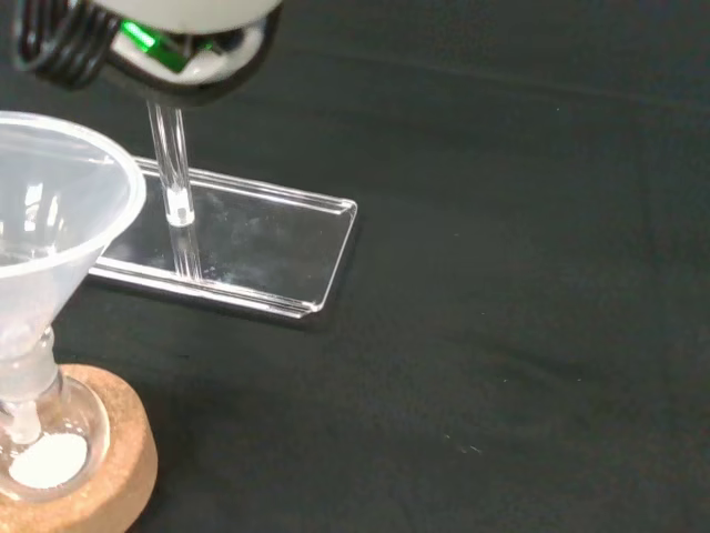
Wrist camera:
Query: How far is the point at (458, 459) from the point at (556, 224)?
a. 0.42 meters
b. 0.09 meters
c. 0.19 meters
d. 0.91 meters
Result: c. 0.19 meters
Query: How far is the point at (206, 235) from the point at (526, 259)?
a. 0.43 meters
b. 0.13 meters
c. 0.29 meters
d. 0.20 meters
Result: d. 0.20 meters
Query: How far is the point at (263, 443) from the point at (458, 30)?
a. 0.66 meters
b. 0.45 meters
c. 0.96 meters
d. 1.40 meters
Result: b. 0.45 meters
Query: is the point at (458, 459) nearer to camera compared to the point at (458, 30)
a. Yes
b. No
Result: a. Yes
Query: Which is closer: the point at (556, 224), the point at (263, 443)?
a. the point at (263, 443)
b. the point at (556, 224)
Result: a. the point at (263, 443)
